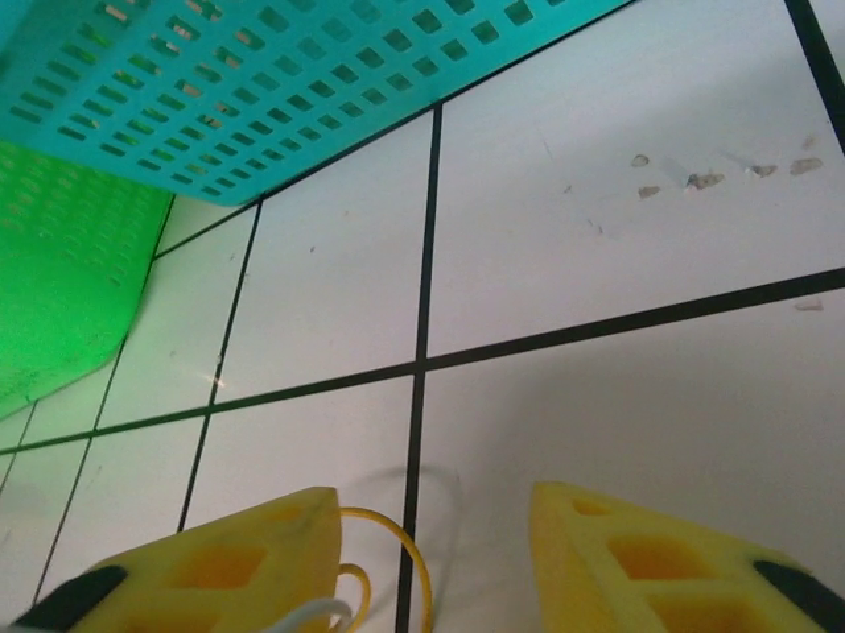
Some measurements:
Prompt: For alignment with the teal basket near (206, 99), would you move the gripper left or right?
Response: Left, I think.

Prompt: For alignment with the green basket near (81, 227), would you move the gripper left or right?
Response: Left, I think.

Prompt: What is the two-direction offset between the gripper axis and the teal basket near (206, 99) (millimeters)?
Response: It's 73 mm left and 62 mm up in the gripper's frame.

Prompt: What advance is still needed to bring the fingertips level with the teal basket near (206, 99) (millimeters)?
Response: Roughly 115 mm ahead of the tips.

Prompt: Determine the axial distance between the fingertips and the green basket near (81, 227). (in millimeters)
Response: 171 mm ahead.

